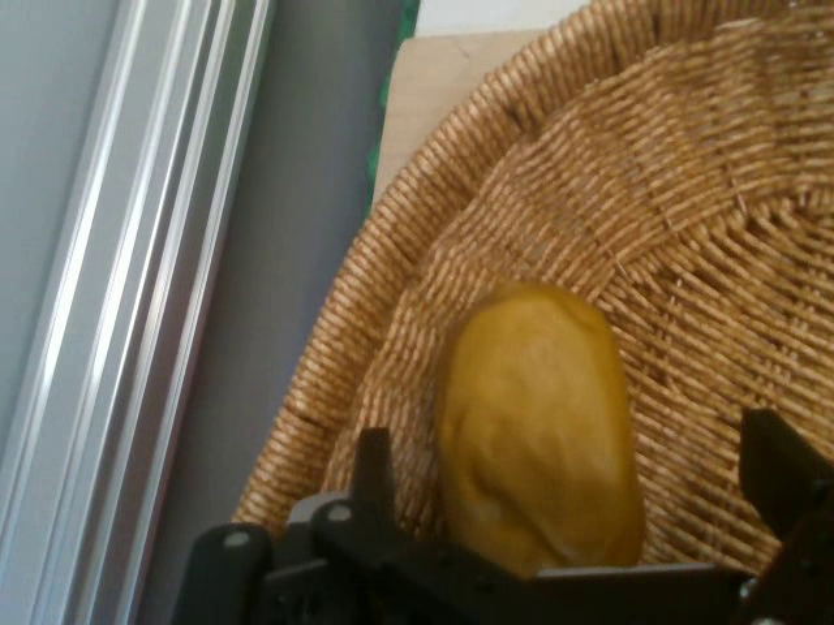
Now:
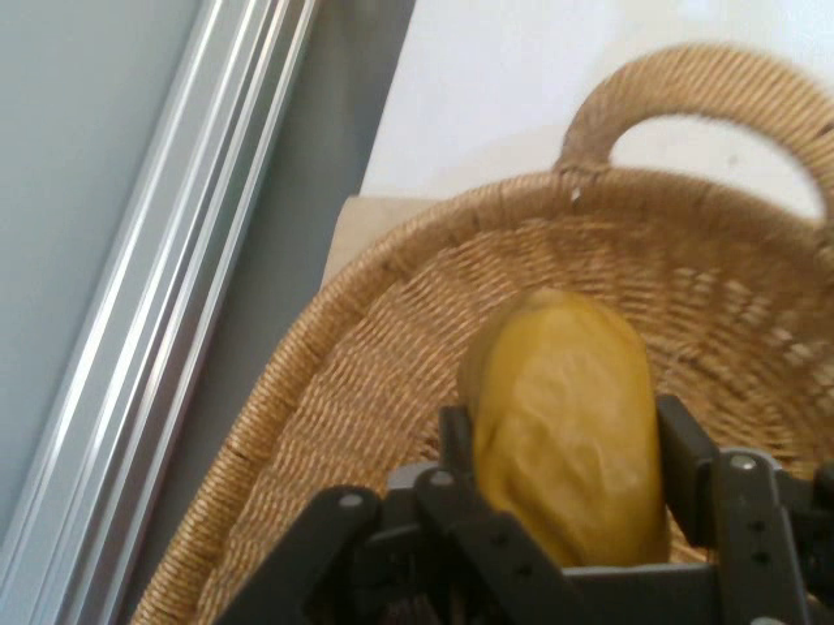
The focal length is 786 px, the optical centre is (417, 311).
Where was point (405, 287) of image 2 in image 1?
[533, 147]
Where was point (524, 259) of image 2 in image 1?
[708, 93]
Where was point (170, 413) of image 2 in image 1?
[177, 355]
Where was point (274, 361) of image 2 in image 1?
[346, 272]
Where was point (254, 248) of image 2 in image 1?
[261, 142]
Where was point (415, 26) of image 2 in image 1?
out of view
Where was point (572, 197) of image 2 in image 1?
out of view
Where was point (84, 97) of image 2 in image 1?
out of view
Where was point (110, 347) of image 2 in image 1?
[92, 277]
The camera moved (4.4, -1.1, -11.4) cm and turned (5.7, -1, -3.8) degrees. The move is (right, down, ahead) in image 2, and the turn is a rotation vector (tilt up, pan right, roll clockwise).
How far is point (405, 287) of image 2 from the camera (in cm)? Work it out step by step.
Same point in image 1: (533, 147)
Lens distortion: small
Without the rotation = (533, 147) rotated by (-5.7, 1, 3.8) degrees = (553, 235)
Shift in x = 553 - 405 = 148 px
Pixels from centre = 553 - 417 = 136 px
Depth = (focal length · move right - pixels from centre · move ahead) / shift = (786 · 4.4 - 136 · (-11.4)) / 148 = (3458.4 - (-1550.4)) / 148 = 5008.8 / 148 = 33.8 cm
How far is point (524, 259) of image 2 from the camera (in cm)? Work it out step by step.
Same point in image 1: (708, 93)
Lens distortion: small
Without the rotation = (708, 93) rotated by (-5.7, 1, 3.8) degrees = (728, 194)
Shift in x = 728 - 524 = 204 px
Pixels from centre = 728 - 417 = 311 px
Depth = (focal length · move right - pixels from centre · move ahead) / shift = (786 · 4.4 - 311 · (-11.4)) / 204 = (3458.4 - (-3545.4)) / 204 = 7003.8 / 204 = 34.3 cm
